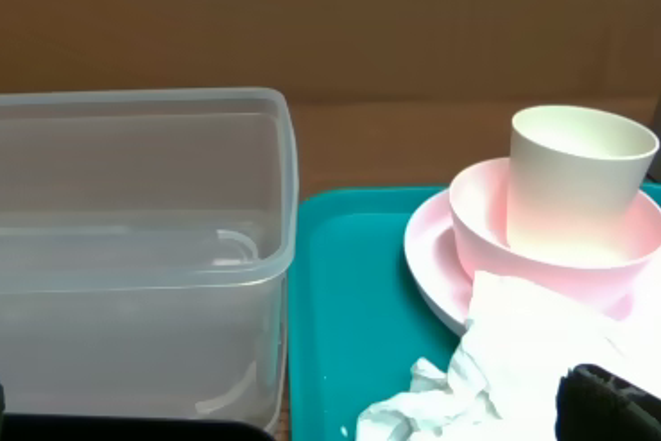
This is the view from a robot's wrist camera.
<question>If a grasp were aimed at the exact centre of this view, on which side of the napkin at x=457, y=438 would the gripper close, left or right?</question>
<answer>left</answer>
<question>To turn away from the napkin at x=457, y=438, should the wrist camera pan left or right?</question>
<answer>left</answer>
